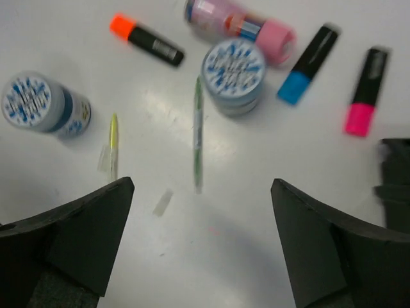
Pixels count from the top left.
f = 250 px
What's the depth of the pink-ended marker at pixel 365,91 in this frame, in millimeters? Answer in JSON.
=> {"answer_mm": 283}
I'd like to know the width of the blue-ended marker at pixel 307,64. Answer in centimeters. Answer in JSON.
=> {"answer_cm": 2.6}
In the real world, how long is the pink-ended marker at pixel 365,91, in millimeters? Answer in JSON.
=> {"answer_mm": 106}
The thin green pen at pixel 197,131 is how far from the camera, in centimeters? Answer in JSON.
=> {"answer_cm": 31.5}
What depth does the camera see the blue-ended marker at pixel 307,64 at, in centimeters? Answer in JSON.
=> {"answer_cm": 29.2}
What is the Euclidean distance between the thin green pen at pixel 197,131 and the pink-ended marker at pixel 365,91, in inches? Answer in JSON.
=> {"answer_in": 7.9}
